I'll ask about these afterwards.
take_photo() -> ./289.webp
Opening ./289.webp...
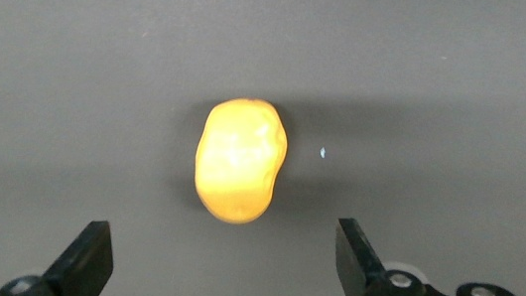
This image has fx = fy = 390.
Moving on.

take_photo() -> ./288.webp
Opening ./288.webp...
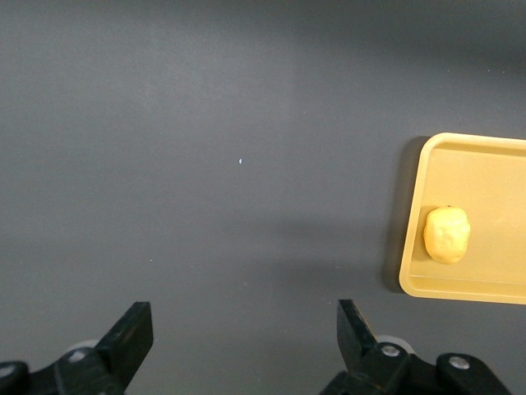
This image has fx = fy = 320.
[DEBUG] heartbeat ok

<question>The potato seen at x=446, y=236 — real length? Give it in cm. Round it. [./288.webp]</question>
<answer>around 9 cm</answer>
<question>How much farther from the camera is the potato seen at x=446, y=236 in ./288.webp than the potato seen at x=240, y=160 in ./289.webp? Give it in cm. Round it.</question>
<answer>21 cm</answer>
